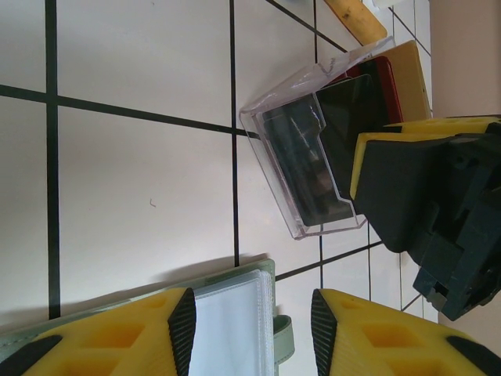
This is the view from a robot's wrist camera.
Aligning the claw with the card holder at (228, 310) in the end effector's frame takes 14 mm left and 73 mm down.
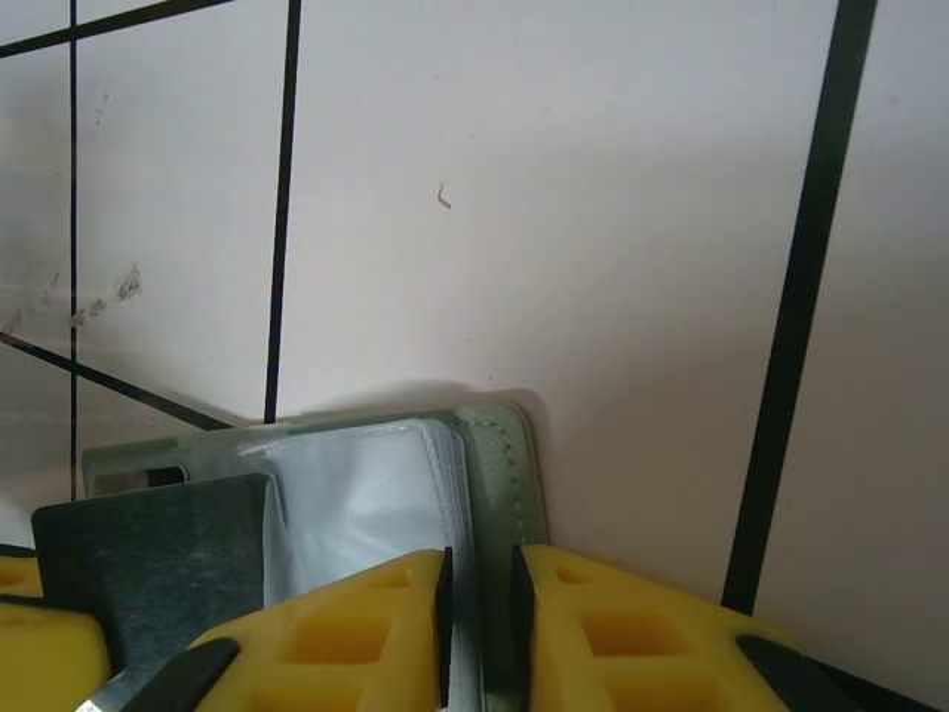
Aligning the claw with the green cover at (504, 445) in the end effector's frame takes 3 mm right and 18 mm up.
